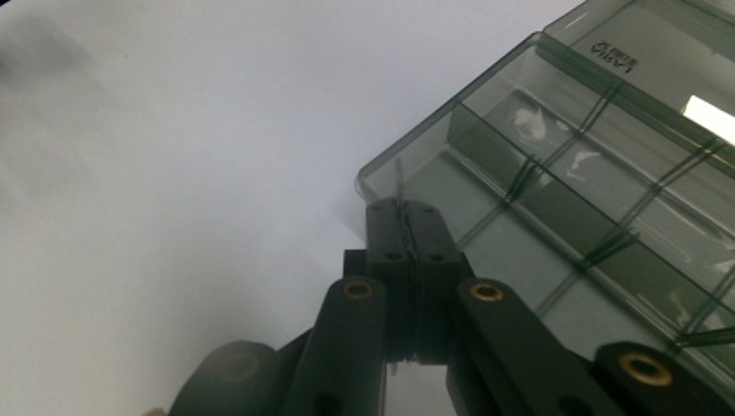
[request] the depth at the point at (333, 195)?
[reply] About 8 in.
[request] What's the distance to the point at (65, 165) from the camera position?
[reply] About 10 in.
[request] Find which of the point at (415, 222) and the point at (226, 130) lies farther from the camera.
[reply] The point at (226, 130).
